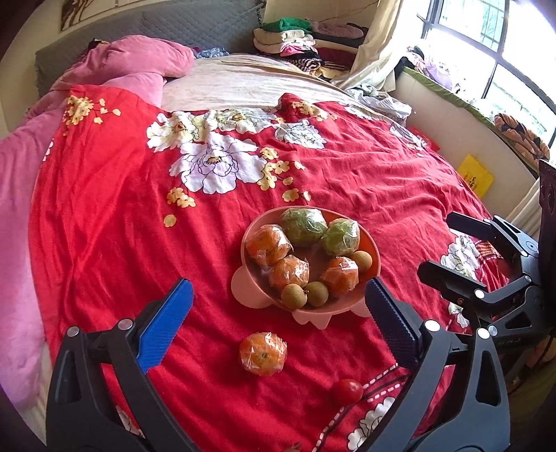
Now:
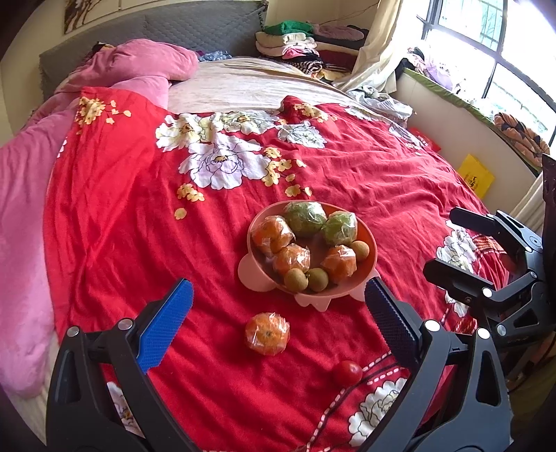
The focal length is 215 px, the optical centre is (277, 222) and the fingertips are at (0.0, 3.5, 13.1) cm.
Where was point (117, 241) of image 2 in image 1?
[104, 251]
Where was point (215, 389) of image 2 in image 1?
[209, 410]
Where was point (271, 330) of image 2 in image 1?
[267, 352]
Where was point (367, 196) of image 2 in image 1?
[369, 201]
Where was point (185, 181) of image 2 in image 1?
[175, 185]
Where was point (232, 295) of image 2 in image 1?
[225, 311]
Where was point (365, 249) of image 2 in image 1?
[367, 259]
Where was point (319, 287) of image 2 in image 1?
[318, 302]
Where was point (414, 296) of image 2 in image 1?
[417, 308]
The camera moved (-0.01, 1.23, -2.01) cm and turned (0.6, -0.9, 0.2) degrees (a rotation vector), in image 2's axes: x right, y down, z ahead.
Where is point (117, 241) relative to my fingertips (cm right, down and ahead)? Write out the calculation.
Same point in image 1: (104, 251)
Lens distortion: too large to triangulate
Depth ~ 22.0 cm
Right of the camera ~ -20.8 cm
Down from the camera ~ 2.5 cm
From the fingertips = (right, down, depth) - fingertips = (-20.8, 2.5, 22.0) - (0.0, 3.5, 13.1) = (-20.8, -1.0, 8.9) cm
Would closing now pinch that exact spot? no
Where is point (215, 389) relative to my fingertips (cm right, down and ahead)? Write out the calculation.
Same point in image 1: (209, 410)
Lens distortion: too large to triangulate
Depth ~ 14.0 cm
Right of the camera ~ -5.5 cm
Down from the camera ~ 14.7 cm
From the fingertips = (right, down, depth) - fingertips = (-5.5, 14.7, 14.0) - (0.0, 3.5, 13.1) = (-5.5, 11.2, 0.9) cm
Would closing now pinch that exact spot? no
